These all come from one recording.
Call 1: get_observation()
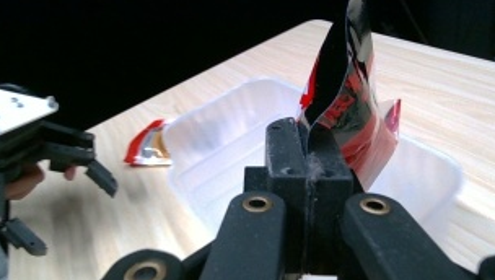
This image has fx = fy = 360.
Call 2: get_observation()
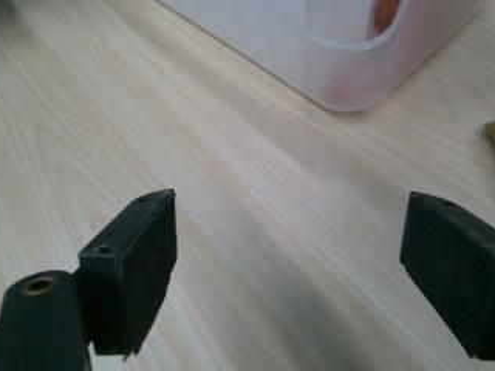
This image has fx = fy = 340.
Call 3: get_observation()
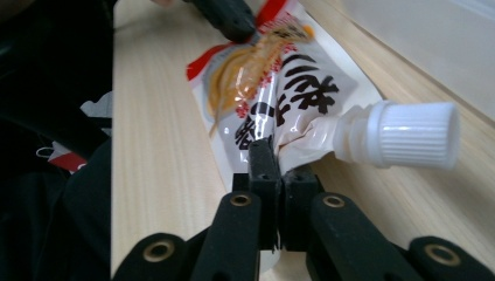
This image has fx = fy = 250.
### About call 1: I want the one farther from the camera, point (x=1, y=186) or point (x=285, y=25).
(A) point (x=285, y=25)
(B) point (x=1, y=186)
(A)

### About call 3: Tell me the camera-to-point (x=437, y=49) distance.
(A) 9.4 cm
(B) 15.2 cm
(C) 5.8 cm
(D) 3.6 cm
(A)

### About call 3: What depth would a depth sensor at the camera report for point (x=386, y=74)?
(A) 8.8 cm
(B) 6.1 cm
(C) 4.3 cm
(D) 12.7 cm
(D)

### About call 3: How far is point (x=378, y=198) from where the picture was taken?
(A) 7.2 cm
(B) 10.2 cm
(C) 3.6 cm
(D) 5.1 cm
(B)

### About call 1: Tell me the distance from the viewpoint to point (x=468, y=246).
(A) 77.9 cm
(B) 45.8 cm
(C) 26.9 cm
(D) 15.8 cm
(C)

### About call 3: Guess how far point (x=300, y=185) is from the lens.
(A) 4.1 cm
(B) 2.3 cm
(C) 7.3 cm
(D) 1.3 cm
(C)

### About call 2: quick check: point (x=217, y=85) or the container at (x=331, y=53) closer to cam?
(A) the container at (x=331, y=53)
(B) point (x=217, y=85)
(A)

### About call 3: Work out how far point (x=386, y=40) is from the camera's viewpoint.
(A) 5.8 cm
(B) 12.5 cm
(B)

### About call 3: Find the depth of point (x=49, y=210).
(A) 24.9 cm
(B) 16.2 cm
(A)

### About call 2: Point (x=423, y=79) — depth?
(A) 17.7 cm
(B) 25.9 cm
(A)

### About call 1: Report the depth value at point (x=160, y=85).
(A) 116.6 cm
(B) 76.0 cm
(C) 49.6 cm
(A)

